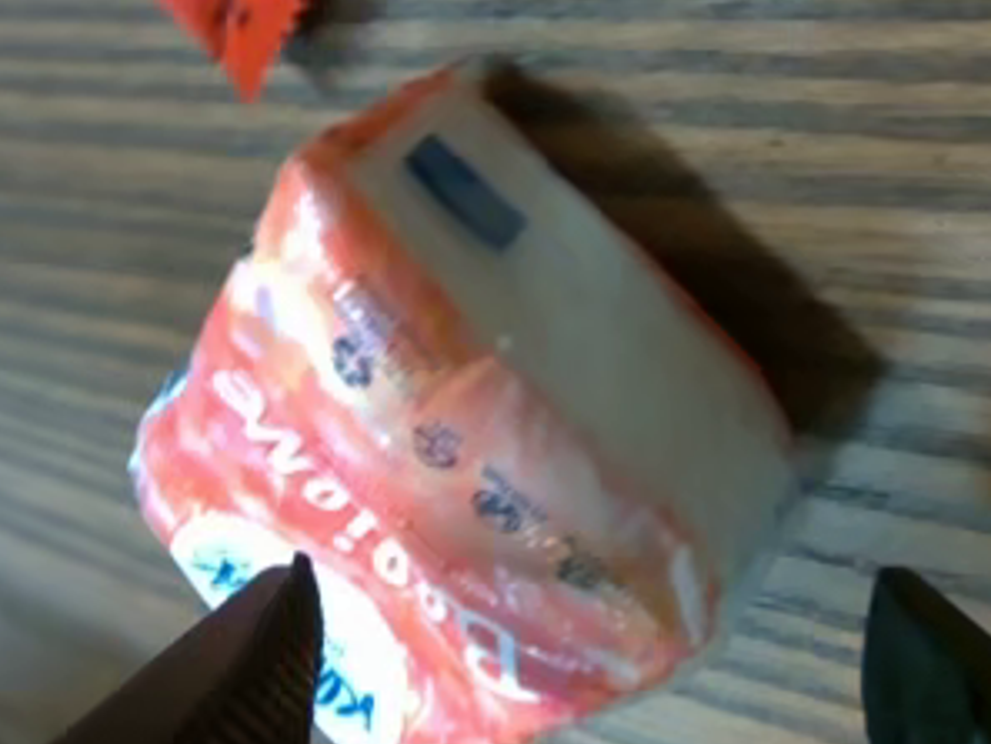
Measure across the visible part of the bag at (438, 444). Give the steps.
True size ≈ 5.0 cm
Edge pixels: (253, 249), (659, 678)
Size in pixels = √((659 − 253)² + (678 − 249)²) = 591 px
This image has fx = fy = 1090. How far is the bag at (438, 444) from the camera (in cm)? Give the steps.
Distance = focal length × true size / size in pixels = 1090 × 5.0 / 591 = 9.2 cm
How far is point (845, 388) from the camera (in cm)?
10.6
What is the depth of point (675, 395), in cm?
9.6
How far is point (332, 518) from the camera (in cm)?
9.6
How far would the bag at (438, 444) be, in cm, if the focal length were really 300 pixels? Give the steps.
Distance = focal length × true size / size in pixels = 300 × 5.0 / 591 = 2.5 cm
